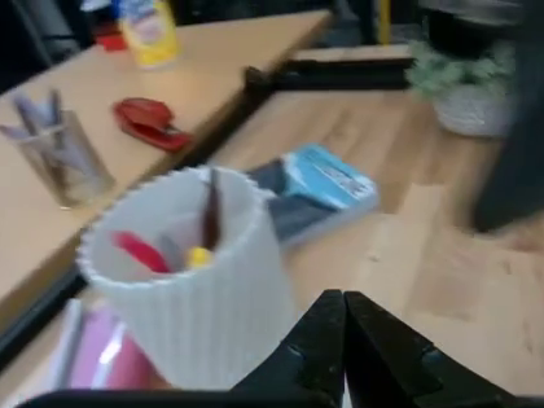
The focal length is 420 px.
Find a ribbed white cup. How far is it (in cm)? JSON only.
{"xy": [207, 316], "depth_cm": 24.0}
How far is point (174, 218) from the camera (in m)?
0.303
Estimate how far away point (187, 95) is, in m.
0.762
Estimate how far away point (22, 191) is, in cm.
61.2
